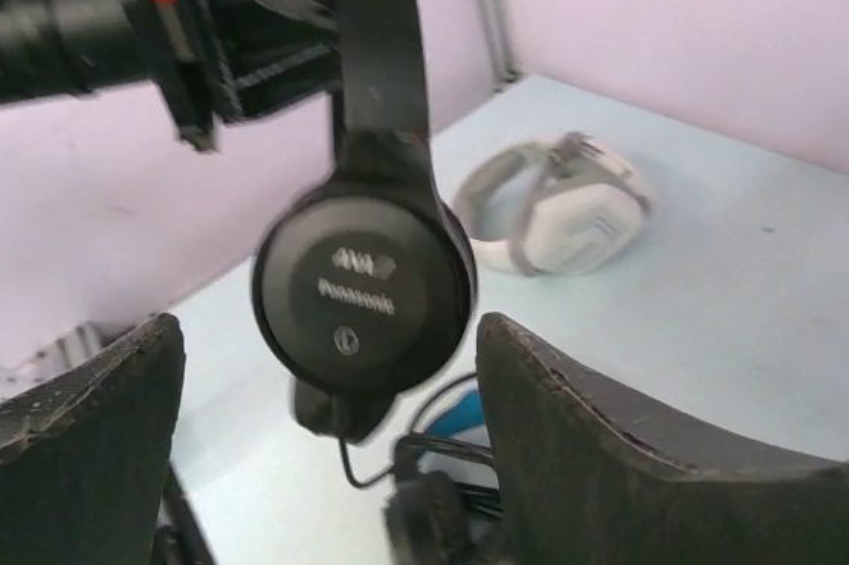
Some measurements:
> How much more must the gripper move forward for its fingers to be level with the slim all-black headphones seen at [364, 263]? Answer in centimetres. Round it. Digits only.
3
